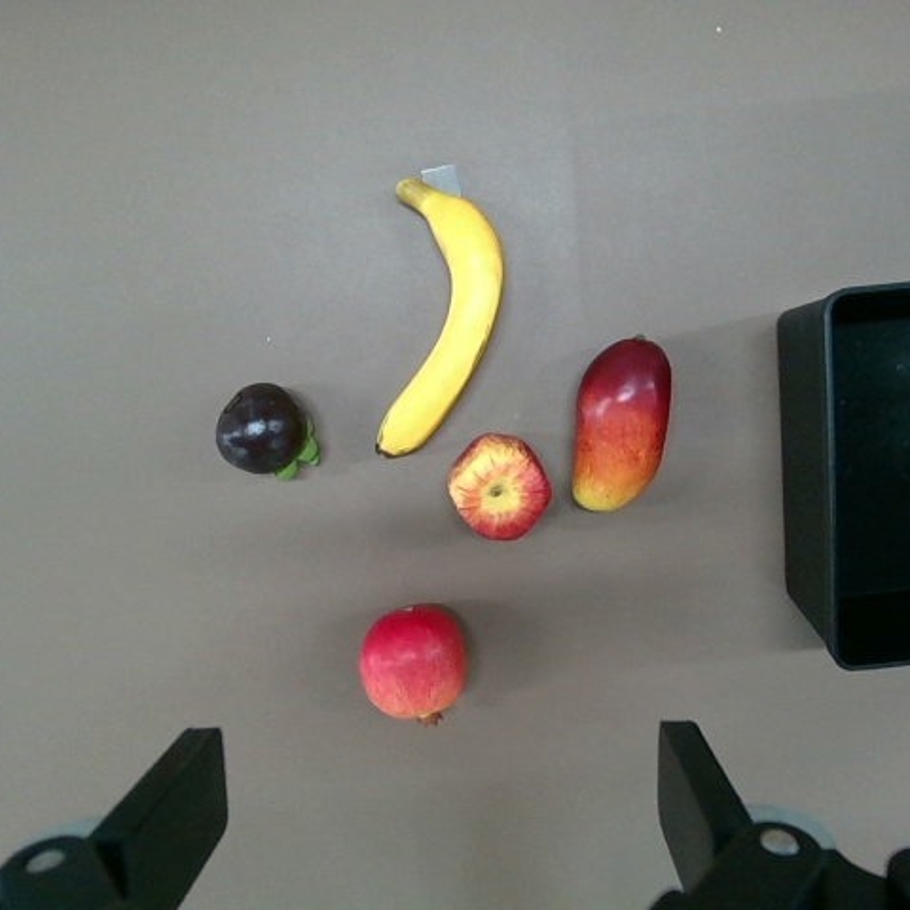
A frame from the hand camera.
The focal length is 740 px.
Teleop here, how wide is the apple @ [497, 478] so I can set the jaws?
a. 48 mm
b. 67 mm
b.
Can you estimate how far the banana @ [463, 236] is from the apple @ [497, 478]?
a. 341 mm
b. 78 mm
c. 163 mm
c.
